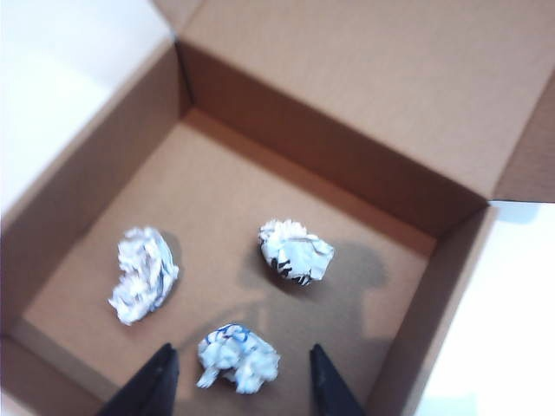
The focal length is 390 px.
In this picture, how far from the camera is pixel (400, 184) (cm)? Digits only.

22.8

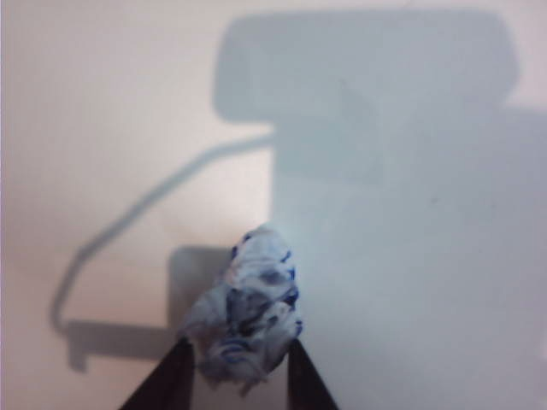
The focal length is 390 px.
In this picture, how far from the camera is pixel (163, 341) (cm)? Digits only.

13.5

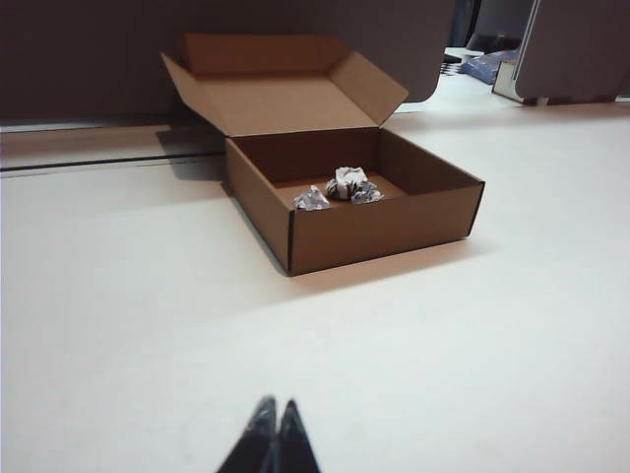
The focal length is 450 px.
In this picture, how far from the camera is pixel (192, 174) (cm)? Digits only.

54.6

